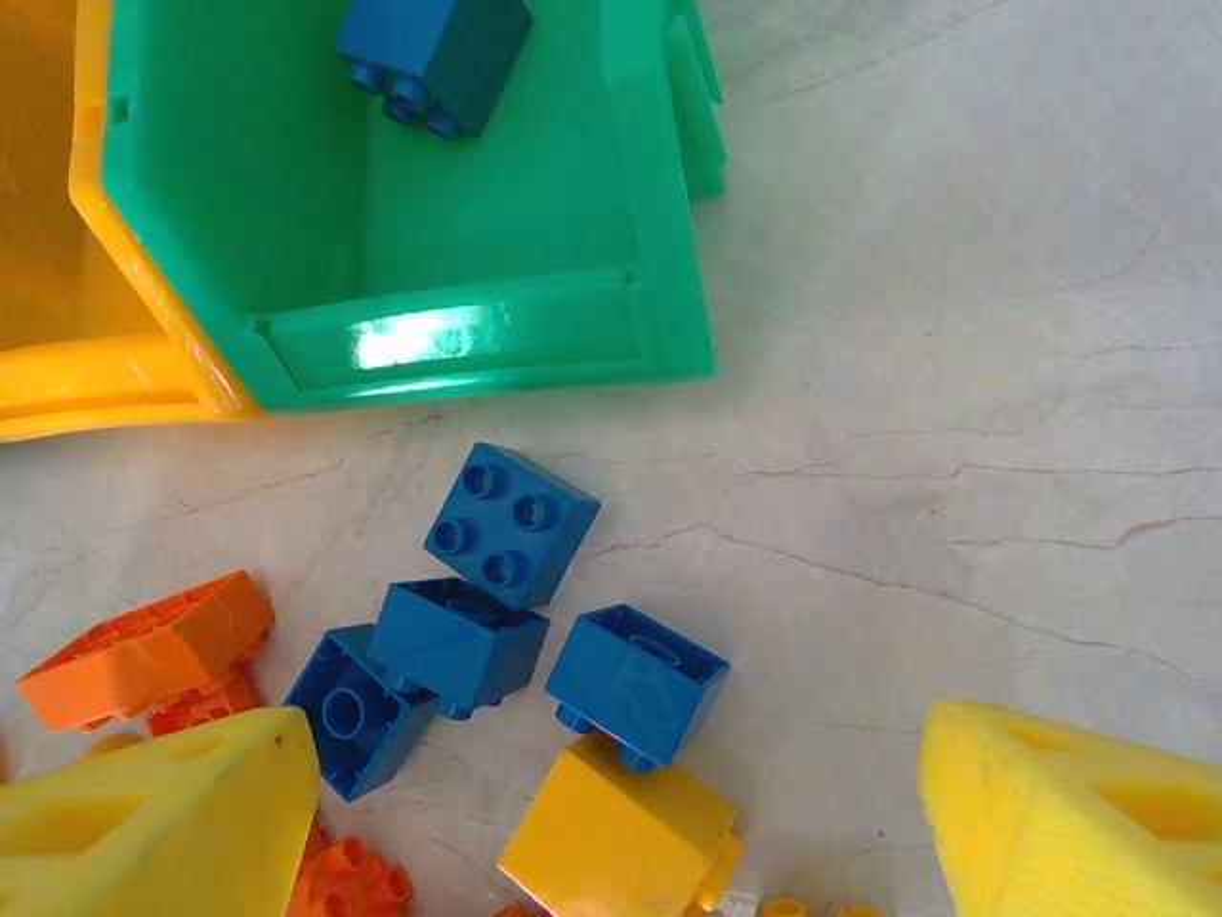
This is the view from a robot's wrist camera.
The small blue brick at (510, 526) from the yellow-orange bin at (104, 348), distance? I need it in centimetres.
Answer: Around 12.1 cm.
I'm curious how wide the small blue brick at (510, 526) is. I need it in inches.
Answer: Around 1.4 in.
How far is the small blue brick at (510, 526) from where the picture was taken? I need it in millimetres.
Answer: Around 185 mm.
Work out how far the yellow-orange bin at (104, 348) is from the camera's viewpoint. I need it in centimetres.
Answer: Around 19.9 cm.
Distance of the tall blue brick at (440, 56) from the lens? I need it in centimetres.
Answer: Around 19.0 cm.
